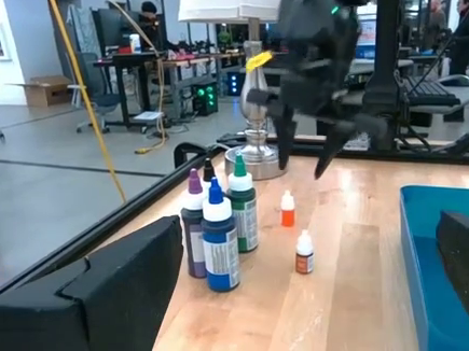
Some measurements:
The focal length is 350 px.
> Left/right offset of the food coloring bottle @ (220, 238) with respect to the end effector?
Estimate: 6.3 cm left.
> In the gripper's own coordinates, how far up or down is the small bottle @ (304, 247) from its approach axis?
The gripper should go 16.4 cm down.
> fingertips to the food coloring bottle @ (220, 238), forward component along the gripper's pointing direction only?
19.4 cm.
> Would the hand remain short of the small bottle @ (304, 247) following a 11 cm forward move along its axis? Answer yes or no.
Yes.
